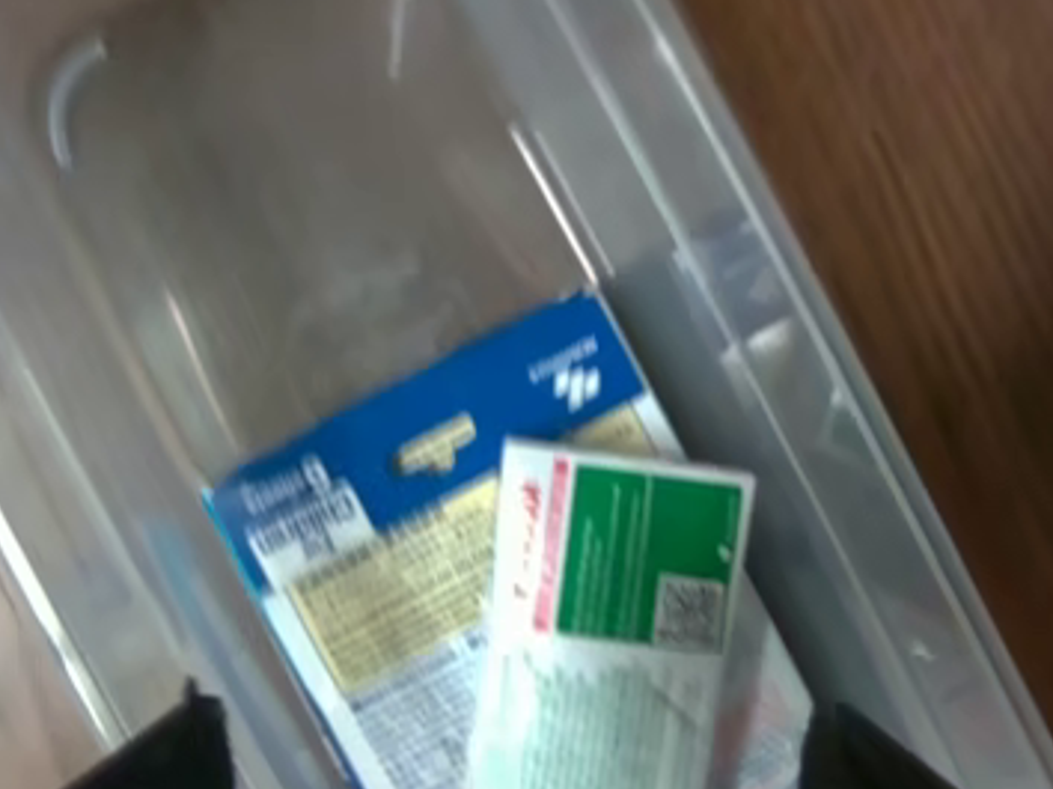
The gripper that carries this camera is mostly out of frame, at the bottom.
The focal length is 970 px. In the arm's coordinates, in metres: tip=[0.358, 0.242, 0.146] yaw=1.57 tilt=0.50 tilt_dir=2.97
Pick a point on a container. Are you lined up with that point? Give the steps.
Container: pixel (215, 141)
Going straight down, the gripper lands at: (468, 611)
Offset right in the image ≈ -0.064 m
Offset up in the image ≈ 0.115 m
Image right, in the arm's axes = (cos(yaw), sin(yaw)) = (cos(1.57), sin(1.57)) = (0.001, 1.000)
Image up, in the arm's axes = (-sin(yaw), cos(yaw)) = (-1.000, 0.001)
Move = offset right × image right + offset up × image up = -0.064 × (0.001, 1.000) + 0.115 × (-1.000, 0.001) = (-0.115, -0.064) m
New position = tip + move = (0.358, 0.242) + (-0.115, -0.064) = (0.243, 0.178) m
Distance to move = √((-0.115)² + (-0.064)²) = 0.132 m
Lined up (within 0.02 m)? 0.132 ≥ 0.02, so no
